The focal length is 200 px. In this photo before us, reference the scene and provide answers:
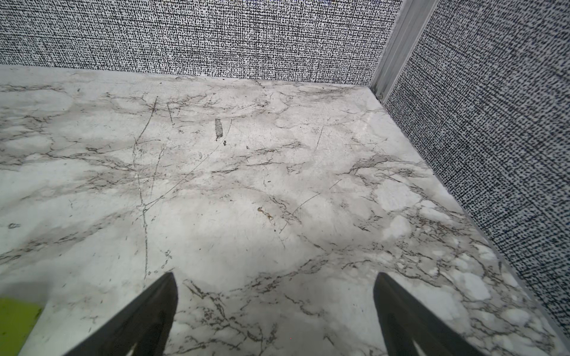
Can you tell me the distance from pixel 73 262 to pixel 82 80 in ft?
1.000

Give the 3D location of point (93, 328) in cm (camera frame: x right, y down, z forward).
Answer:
(-12.3, 10.0, 13.4)

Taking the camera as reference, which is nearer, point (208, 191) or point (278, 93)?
point (208, 191)

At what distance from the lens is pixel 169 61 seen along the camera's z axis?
387 millimetres

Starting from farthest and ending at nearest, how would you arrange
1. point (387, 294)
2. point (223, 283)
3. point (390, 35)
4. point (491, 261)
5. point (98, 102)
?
1. point (390, 35)
2. point (98, 102)
3. point (491, 261)
4. point (223, 283)
5. point (387, 294)

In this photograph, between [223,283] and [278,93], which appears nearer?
[223,283]

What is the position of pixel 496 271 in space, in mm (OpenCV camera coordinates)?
(209, 89, 189)

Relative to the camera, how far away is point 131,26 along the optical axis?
0.348 meters

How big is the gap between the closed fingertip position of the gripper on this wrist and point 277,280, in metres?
0.078

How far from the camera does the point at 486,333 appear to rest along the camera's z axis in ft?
0.512

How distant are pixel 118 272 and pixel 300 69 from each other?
0.422 m

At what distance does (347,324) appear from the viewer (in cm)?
15.1

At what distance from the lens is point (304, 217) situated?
0.204 metres

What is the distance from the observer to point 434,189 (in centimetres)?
24.7

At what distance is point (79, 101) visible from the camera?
0.286 metres

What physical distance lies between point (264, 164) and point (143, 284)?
0.507ft

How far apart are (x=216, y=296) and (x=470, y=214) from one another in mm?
356

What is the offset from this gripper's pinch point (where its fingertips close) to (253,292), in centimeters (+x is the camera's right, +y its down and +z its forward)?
(-1.7, 4.0, 6.3)

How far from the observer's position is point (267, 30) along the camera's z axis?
1.222ft

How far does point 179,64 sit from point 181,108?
15.0 centimetres

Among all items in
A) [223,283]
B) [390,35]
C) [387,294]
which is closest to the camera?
[387,294]

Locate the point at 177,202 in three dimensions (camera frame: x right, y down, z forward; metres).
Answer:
(-0.099, 0.030, 0.200)

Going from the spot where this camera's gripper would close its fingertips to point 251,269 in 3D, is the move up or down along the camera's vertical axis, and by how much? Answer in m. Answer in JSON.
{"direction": "down", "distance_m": 0.027}

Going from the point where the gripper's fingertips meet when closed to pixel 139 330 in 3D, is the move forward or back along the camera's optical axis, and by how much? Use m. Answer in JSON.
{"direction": "back", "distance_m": 0.024}

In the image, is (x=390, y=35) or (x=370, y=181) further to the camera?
(x=390, y=35)

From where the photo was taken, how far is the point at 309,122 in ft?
1.022

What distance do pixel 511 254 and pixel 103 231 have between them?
447mm
